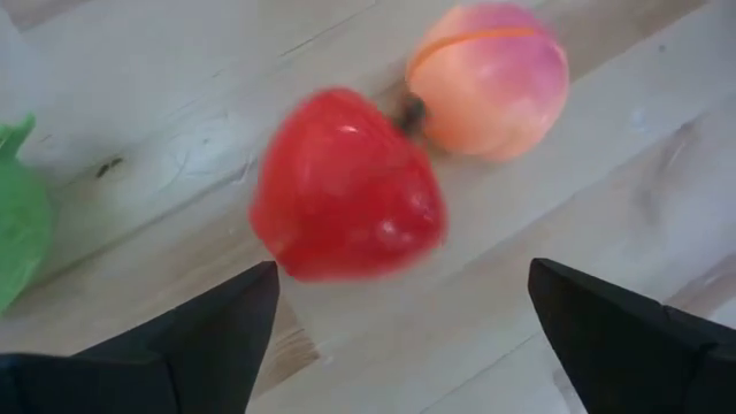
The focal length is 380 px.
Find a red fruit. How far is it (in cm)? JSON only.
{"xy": [346, 190], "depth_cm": 10.7}
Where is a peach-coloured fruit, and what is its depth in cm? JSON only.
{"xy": [493, 78], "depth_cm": 11.4}
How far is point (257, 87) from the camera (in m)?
0.14
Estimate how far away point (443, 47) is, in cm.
11.6
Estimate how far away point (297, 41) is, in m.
0.14
